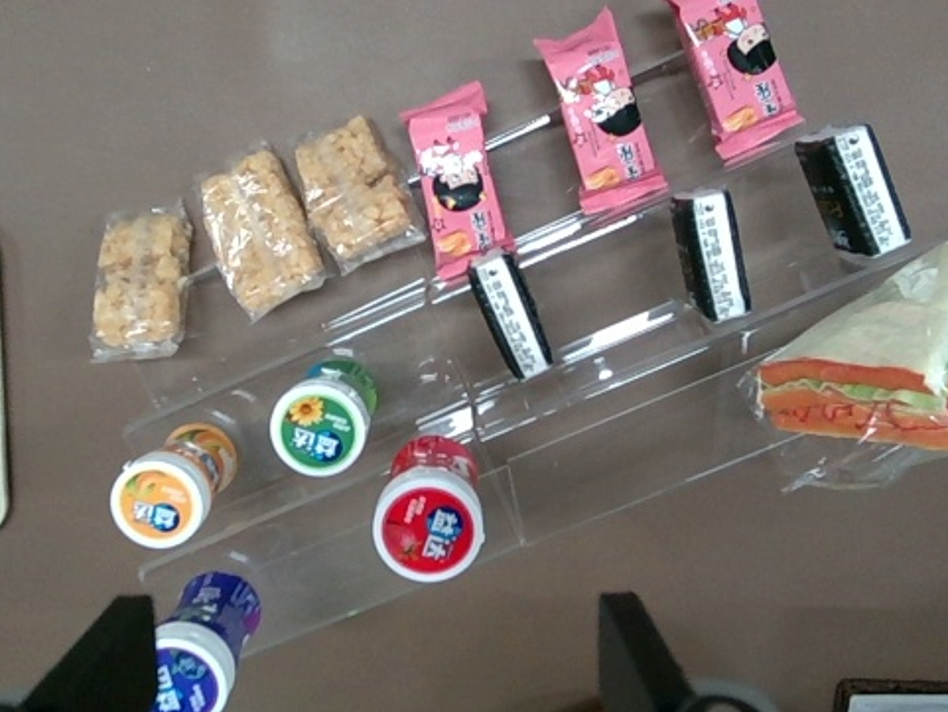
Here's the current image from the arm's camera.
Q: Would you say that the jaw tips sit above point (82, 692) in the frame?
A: Yep.
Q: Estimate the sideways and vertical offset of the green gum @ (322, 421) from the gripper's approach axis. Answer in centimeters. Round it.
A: Left 5 centimeters / down 3 centimeters.
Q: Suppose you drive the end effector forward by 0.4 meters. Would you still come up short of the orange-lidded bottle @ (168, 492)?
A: Nope.
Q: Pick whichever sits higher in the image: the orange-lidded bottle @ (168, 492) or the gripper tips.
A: The orange-lidded bottle @ (168, 492).
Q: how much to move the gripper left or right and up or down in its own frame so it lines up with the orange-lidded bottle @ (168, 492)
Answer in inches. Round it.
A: Left 6 inches / down 3 inches.
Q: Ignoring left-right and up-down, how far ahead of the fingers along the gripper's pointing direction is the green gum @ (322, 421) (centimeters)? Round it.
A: 27 centimeters.
